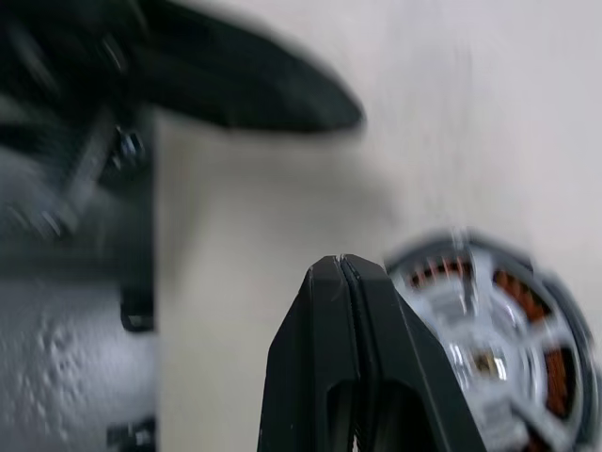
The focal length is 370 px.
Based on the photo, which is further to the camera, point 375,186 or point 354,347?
point 375,186

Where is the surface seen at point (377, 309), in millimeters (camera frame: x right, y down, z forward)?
(15, 15, 68)

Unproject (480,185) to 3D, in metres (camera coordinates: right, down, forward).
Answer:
(0.090, -0.020, 0.182)

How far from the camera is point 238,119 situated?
11.2 centimetres

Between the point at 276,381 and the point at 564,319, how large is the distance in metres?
0.11

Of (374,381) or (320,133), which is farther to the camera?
(320,133)

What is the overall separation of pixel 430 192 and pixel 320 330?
13.2 centimetres

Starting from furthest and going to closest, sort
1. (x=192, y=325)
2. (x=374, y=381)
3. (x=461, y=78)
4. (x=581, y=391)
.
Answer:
(x=461, y=78) > (x=192, y=325) > (x=581, y=391) > (x=374, y=381)

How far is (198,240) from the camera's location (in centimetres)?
16.0

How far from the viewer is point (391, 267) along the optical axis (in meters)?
0.15

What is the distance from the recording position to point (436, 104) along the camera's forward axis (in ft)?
0.64

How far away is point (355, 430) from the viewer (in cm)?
6.3

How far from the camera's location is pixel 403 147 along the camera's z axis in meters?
0.18

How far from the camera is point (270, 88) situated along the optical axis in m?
0.11

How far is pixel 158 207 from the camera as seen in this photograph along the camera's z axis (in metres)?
0.16

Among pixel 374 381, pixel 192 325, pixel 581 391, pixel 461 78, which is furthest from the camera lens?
pixel 461 78

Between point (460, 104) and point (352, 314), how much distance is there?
0.17 m

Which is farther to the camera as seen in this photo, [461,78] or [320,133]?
[461,78]

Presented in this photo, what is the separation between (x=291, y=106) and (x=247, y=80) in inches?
0.60

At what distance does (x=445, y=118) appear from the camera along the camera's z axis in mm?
193

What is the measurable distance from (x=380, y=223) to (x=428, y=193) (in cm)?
3.1

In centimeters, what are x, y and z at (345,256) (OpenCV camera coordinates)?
(1.2, 0.8, 9.5)
